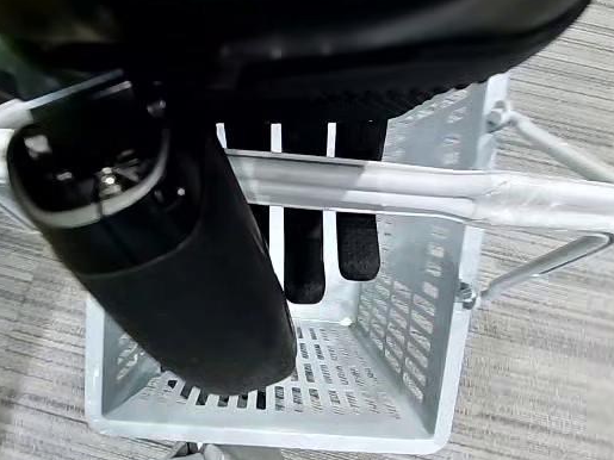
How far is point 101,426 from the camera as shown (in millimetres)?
249

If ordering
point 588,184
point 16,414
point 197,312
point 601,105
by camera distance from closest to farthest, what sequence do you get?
point 197,312, point 588,184, point 16,414, point 601,105

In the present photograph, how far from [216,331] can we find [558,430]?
0.713 meters

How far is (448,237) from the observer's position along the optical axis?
0.281m

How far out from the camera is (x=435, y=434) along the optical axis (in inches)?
11.13

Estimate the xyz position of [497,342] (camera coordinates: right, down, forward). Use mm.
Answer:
(311, 185, 614)

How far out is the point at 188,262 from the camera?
6.3 centimetres

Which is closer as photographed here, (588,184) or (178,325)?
(178,325)

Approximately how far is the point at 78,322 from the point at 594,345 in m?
0.865

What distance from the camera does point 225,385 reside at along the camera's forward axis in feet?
0.321

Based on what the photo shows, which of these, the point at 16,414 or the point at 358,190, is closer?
the point at 358,190

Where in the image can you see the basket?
(411,330)

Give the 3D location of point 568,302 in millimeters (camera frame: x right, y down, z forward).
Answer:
(434, 121, 636)

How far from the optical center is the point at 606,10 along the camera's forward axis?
31.57 inches

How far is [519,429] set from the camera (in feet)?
1.911

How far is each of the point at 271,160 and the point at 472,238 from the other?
0.689ft

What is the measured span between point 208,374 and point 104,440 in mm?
625

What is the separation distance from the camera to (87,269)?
0.059 metres
